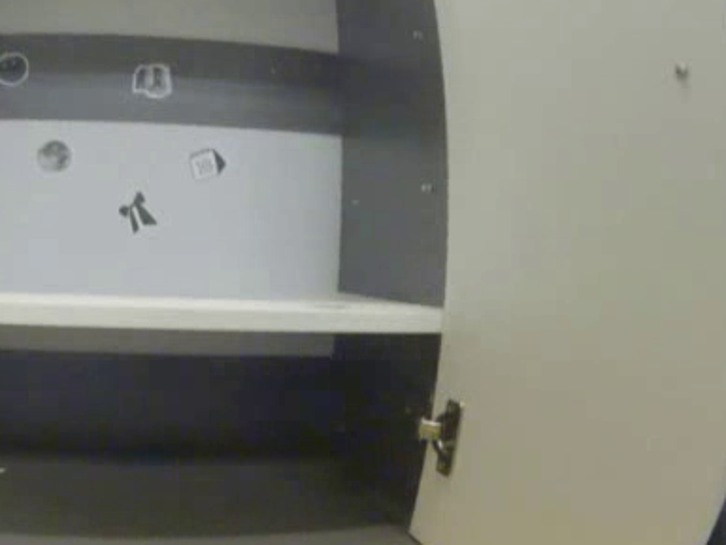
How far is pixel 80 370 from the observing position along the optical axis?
60.8 cm

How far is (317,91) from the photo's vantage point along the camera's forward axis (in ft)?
2.406

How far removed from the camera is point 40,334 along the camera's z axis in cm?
58.7

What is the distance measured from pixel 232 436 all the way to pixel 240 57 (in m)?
0.526

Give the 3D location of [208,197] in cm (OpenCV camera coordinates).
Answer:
(-17.9, -10.2, 68.7)

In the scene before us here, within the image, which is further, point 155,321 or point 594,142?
point 155,321

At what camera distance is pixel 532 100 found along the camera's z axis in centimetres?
38.7

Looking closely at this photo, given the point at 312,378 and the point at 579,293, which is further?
the point at 312,378

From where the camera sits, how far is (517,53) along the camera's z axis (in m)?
0.396

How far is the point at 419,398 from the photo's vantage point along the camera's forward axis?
514 mm

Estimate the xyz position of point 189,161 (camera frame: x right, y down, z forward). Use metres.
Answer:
(-0.198, -0.150, 0.676)

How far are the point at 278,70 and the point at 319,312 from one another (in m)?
0.428

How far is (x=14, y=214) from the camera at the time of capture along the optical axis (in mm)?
599

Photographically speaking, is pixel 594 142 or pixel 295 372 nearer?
pixel 594 142

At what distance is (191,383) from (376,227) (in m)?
0.290

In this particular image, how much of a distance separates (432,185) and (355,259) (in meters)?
0.196

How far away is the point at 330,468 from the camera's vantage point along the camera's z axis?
0.648 meters

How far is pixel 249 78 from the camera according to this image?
0.699 meters

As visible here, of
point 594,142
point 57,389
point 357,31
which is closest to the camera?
point 594,142

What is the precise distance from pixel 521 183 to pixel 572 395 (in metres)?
0.157

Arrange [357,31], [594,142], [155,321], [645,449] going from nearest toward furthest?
[645,449] → [594,142] → [155,321] → [357,31]

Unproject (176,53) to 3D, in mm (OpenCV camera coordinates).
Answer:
(-207, -304, 662)

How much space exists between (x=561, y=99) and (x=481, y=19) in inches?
4.80
